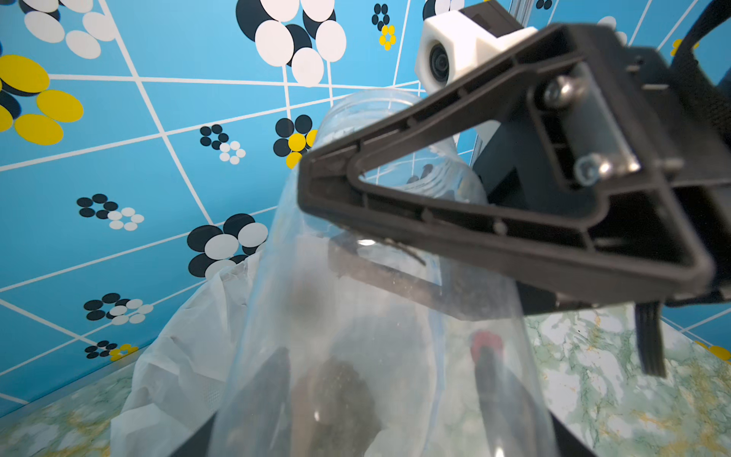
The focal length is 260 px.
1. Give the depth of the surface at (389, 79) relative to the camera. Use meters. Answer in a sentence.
From where the picture was taken, the surface at (389, 79) is about 0.529 meters away.
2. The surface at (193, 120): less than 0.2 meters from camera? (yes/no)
no
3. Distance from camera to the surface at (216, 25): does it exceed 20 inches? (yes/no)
no
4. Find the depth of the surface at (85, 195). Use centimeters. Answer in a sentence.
The surface at (85, 195) sits 33.8 centimeters from the camera.
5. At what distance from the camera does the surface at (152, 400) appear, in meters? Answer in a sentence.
The camera sees the surface at (152, 400) at a depth of 0.188 meters.
